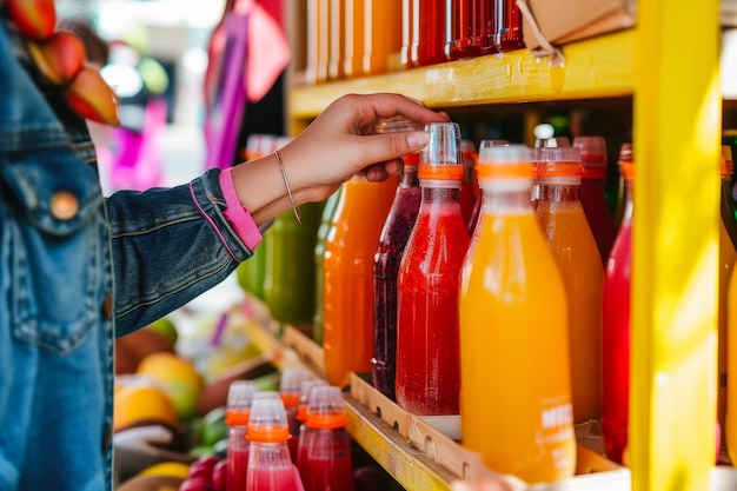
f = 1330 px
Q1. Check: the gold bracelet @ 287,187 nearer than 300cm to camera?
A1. Yep.

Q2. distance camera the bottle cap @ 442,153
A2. The bottle cap @ 442,153 sits about 106.0cm away.

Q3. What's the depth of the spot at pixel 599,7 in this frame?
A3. Somewhere near 90.1cm.

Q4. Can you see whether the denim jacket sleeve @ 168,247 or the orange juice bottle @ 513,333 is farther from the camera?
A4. The denim jacket sleeve.

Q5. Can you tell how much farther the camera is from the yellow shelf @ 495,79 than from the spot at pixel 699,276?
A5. I'd say 15.6cm.

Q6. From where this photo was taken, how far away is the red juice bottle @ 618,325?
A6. 96.6cm.

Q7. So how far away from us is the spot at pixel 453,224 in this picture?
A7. Roughly 107.2cm from the viewpoint.

